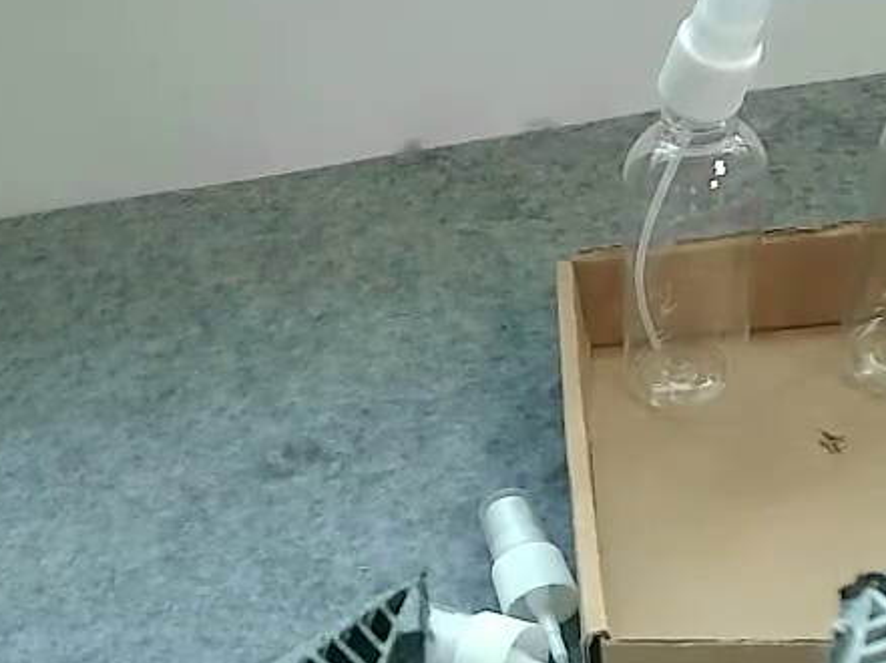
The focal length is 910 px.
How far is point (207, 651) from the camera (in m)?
0.281
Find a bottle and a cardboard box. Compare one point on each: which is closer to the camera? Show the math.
Bottle: at (696, 173), depth ≈ 25.1 cm
Cardboard box: at (722, 525), depth ≈ 27.8 cm
Comparison: 25.1 < 27.8
Closer: bottle
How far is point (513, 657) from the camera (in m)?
0.235
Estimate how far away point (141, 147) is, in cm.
45.1
